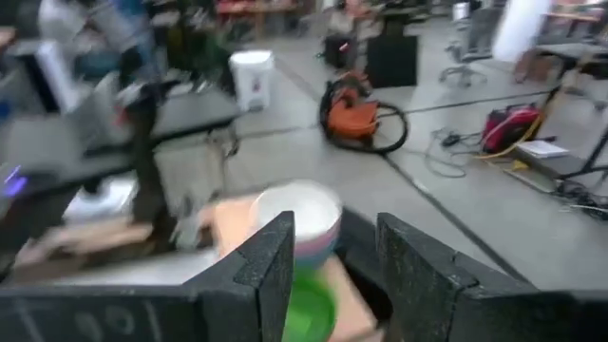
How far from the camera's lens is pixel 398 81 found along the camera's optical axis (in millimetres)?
4337

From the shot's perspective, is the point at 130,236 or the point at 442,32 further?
the point at 442,32

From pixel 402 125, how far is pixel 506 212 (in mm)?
1383

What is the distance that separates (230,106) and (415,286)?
3.983 feet

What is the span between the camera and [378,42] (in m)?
4.021

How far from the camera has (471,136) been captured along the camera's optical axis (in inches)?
130.56

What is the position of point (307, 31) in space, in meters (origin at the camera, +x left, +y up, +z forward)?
(0.001, 2.397, 5.206)

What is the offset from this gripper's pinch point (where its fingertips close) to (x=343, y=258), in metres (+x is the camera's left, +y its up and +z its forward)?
(-0.079, -0.195, 0.655)

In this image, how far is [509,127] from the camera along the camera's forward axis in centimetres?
283.6

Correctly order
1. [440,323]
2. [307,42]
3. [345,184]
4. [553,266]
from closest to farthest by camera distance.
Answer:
[440,323], [553,266], [345,184], [307,42]

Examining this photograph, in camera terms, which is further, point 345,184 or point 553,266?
point 345,184

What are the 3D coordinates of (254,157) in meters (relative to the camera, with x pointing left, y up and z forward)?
(0.471, 0.138, 2.725)

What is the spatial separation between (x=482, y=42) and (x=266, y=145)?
4.061 m

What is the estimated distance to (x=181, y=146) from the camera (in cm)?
263.4

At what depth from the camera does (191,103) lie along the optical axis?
120.8cm

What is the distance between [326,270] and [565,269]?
2076mm

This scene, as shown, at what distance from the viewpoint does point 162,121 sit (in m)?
1.075

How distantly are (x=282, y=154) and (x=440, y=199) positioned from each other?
137.8 cm

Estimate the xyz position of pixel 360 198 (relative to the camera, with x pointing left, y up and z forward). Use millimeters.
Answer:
(-406, -193, 2351)

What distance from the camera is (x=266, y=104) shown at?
3403 mm

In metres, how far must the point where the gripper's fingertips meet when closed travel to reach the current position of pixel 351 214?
1.232

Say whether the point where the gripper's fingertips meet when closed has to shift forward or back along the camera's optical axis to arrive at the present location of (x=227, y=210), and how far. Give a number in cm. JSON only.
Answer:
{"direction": "forward", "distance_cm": 62.3}

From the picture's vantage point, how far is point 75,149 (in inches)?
40.92

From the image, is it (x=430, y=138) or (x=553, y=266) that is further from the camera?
(x=430, y=138)

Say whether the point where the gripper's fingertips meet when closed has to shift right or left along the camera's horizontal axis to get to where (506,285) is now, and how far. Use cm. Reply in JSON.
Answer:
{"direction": "right", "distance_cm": 2.8}

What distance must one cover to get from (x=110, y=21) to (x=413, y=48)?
429.0cm

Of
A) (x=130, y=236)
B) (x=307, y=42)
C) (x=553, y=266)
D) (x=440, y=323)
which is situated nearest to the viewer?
(x=440, y=323)
